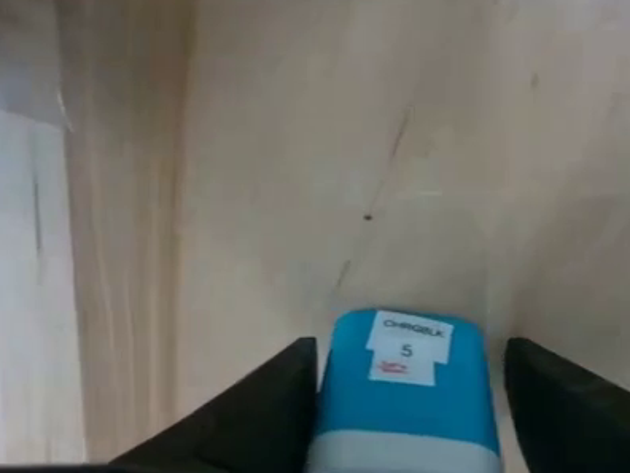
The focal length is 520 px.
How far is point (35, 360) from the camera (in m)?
0.120
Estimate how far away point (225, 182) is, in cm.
9.1
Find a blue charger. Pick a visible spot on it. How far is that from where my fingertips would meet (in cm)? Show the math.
Where the fingertips would meet: at (415, 360), depth ≈ 11.0 cm
Blue charger: at (406, 429), depth ≈ 7.9 cm
Forward = object depth - fingertip depth = 7.9 - 11.0 = -3.1 cm
Right of the fingertips ≈ -0.4 cm
Down from the fingertips ≈ 0.5 cm
Total distance = √(forward² + right² + down²) = √((-3.1)² + (-0.4)² + 0.5²) = 3.2 cm
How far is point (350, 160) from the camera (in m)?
0.087
